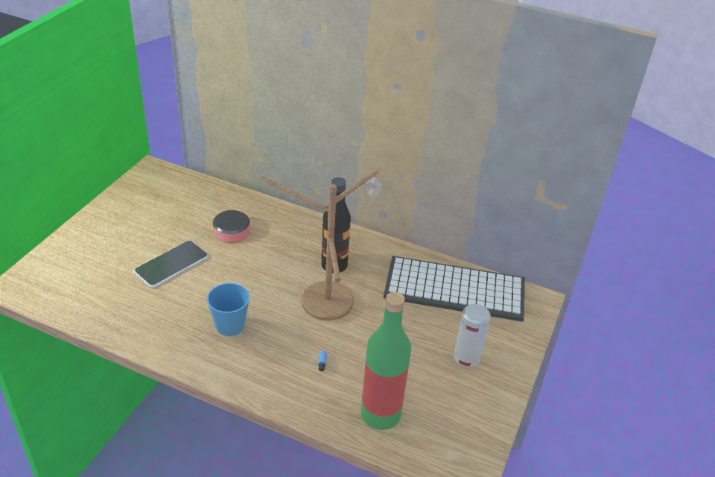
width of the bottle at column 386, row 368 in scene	0.07 m
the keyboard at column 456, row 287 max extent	0.30 m
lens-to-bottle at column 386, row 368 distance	1.31 m
